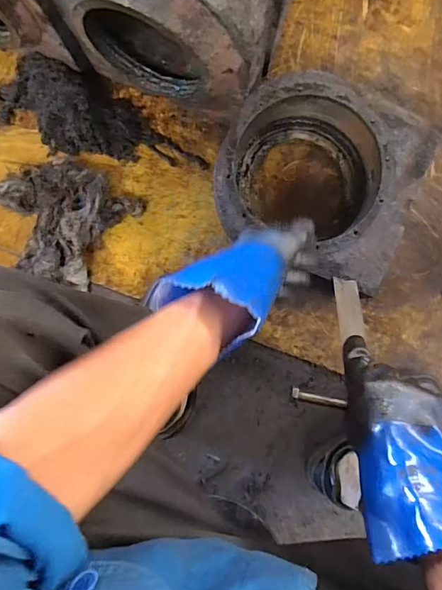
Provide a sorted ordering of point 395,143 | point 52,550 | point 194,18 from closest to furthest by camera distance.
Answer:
point 52,550, point 194,18, point 395,143

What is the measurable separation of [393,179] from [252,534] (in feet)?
1.937

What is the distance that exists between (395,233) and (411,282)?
0.153 metres

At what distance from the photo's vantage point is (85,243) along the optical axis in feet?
2.330

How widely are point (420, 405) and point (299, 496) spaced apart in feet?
1.391

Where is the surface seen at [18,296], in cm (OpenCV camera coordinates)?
(-14.2, 0.1, 29.2)

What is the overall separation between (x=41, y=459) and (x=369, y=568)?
38.3 centimetres

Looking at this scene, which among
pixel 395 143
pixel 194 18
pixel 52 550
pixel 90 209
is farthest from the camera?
pixel 90 209

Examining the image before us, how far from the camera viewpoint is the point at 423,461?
1.205ft

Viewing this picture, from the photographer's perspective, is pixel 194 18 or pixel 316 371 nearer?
pixel 194 18

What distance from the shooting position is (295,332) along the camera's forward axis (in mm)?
738

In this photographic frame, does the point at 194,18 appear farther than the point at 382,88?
No

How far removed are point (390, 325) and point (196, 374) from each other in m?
0.508

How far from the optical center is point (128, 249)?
0.738 metres

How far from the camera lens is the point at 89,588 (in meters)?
0.234

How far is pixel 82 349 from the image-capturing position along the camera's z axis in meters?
0.325

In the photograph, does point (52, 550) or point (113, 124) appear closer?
point (52, 550)

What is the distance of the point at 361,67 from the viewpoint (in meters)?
0.750

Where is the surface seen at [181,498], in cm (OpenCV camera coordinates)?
(-3.8, 20.0, 40.2)

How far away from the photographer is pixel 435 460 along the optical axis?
37.1cm

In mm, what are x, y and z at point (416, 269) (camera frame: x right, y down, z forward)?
(350, -46, 728)

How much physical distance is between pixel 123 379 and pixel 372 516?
0.827 ft

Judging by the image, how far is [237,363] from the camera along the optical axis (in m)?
0.754
